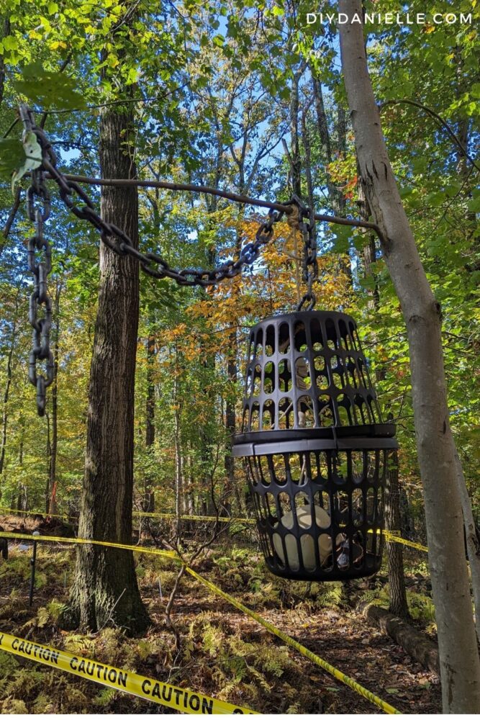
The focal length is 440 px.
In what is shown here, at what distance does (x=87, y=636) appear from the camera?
381 centimetres

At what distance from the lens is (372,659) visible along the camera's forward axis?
4430 millimetres

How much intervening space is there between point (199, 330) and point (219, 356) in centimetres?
225

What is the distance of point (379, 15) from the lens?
2779mm

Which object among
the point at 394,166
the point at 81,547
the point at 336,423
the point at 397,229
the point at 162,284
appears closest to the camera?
the point at 336,423

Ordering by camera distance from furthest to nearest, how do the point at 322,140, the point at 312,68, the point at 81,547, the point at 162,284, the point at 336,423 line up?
the point at 322,140 → the point at 162,284 → the point at 81,547 → the point at 312,68 → the point at 336,423

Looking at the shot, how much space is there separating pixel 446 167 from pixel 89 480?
252 inches

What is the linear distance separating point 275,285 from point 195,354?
2208 mm

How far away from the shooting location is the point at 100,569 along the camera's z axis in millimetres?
4027

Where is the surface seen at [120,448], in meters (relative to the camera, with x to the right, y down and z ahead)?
(-1.17, 0.86, 4.30)

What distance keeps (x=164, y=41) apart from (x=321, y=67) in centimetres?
168

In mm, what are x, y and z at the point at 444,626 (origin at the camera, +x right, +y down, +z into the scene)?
(574, 749, 1238)

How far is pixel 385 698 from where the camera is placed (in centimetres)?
366

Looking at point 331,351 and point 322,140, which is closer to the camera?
point 331,351

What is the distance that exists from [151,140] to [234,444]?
4334 mm

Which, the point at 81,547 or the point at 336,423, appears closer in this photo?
the point at 336,423

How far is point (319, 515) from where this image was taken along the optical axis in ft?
3.98

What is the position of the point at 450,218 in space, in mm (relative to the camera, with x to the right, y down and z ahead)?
(1569, -1056, 3293)

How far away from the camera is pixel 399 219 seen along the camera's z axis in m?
1.44

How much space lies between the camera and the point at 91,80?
5.93m

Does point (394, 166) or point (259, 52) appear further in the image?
point (394, 166)

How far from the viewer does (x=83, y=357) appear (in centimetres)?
1245

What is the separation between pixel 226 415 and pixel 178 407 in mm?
2773
